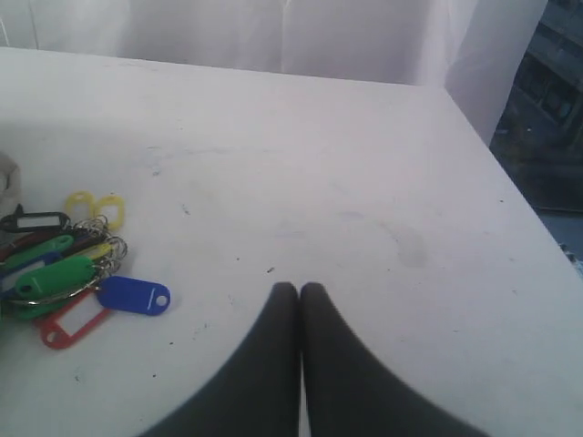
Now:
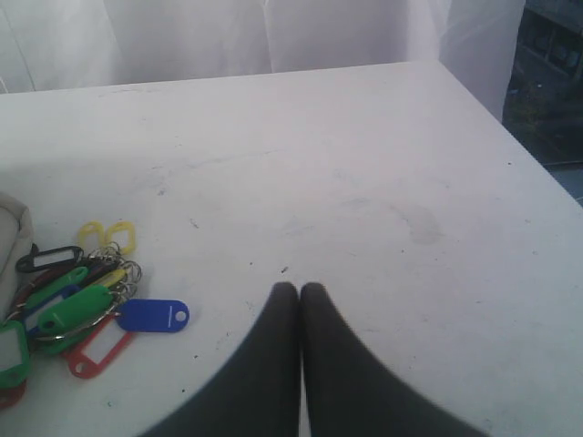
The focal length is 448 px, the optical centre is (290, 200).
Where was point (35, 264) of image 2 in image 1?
[19, 225]
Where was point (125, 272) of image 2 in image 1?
[111, 247]
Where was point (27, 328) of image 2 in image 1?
[3, 288]
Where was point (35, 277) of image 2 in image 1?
[17, 238]
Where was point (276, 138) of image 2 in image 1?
[278, 139]
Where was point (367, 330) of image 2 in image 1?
hidden
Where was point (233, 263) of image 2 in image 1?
[220, 256]
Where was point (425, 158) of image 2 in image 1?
[421, 183]
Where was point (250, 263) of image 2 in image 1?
[238, 258]
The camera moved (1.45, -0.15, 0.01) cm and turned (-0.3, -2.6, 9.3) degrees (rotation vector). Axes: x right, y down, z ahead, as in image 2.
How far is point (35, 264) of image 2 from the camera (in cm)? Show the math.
In image 1: (19, 225)
Lens distortion: small
Without the rotation = (19, 225) rotated by (0.3, 2.6, -9.3) degrees = (53, 263)
Shift in x = 53 - 35 = 18 px
Pixels from centre = 53 - 290 = -237 px
Depth = (focal length * move right - pixels from centre * move ahead) / shift = (448 * 1.45 - (-237) * 0.01) / 18 = (649.6 - (-2.37)) / 18 = 651.97 / 18 = 36.2 cm
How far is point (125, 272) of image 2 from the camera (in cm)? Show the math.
In image 1: (111, 247)
Lens distortion: small
Without the rotation = (111, 247) rotated by (0.3, 2.6, -9.3) degrees = (144, 270)
Shift in x = 144 - 125 = 19 px
Pixels from centre = 144 - 290 = -146 px
Depth = (focal length * move right - pixels from centre * move ahead) / shift = (448 * 1.45 - (-146) * 0.01) / 19 = (649.6 - (-1.46)) / 19 = 651.06 / 19 = 34.3 cm
